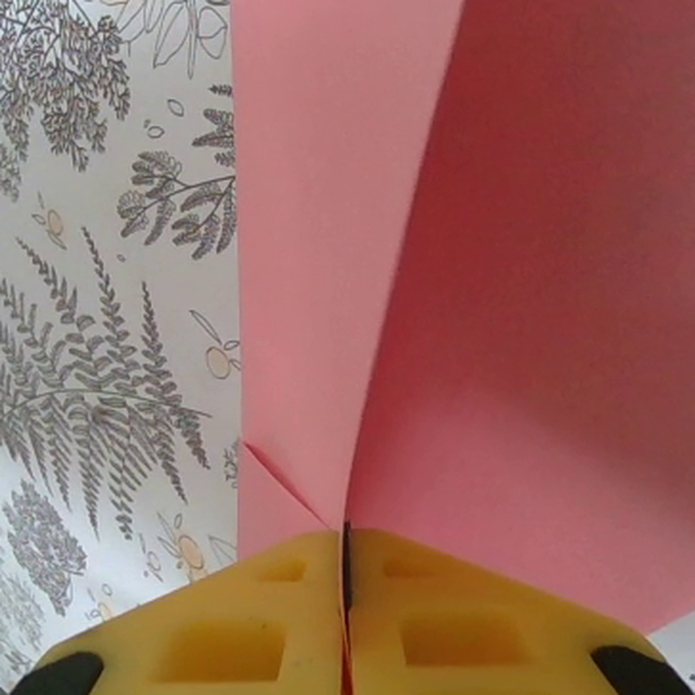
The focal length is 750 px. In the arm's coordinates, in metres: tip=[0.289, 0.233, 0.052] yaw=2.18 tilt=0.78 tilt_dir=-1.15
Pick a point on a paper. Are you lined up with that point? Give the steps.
Paper: pixel (582, 299)
Going straight down, the gripper lands at: (500, 453)
Offset right in the image: about 0.011 m
Offset up in the image: about 0.028 m
Image right, in the arm's axes = (cos(yaw), sin(yaw)) = (cos(2.18), sin(2.18)) = (-0.572, 0.820)
Image up, in the arm's axes = (-sin(yaw), cos(yaw)) = (-0.820, -0.572)
Move = offset right * image right + offset up * image up = 0.011 * (-0.572, 0.820) + 0.028 * (-0.820, -0.572) = (-0.029, -0.007) m
Target = tip + move = (0.289, 0.233) + (-0.029, -0.007) = (0.260, 0.226) m
Distance to move = sqrt((-0.029)^2 + (-0.007)^2) = 0.030 m
Lined up (within 0.02 m)? 0.030 >= 0.02, so no
